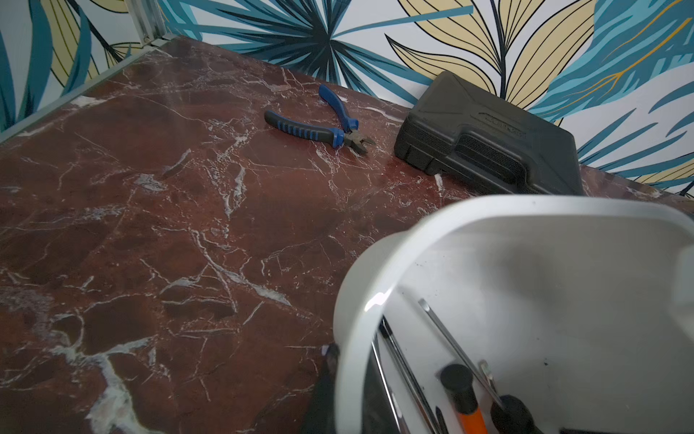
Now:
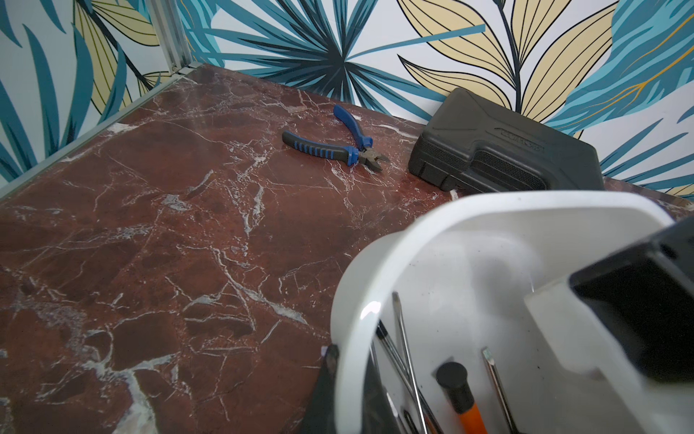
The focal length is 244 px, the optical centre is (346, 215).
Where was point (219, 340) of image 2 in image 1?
[199, 323]
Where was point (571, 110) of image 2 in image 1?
[553, 97]
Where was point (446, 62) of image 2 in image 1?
[434, 44]
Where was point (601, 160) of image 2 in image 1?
[578, 147]
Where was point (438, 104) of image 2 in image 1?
[424, 88]
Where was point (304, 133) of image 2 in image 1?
[288, 113]
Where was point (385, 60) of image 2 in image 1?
[372, 39]
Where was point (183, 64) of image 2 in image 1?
[156, 35]
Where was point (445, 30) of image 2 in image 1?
[433, 10]
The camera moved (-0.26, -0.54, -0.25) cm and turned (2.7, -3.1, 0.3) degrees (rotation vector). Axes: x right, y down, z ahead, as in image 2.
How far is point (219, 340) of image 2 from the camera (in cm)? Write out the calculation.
In image 1: (199, 323)
Lens distortion: small, but non-square pixels can throw off triangulation
Depth by eye: about 19.2 cm
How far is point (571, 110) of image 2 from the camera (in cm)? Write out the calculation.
In image 1: (553, 97)
Lens distortion: small
With the camera's turn undone = (553, 97) rotated by (-2.7, 3.1, -0.3) degrees = (571, 104)
Parallax in y = 104 - 110 = -6 px, too small to triangulate
Depth by eye: about 41.3 cm
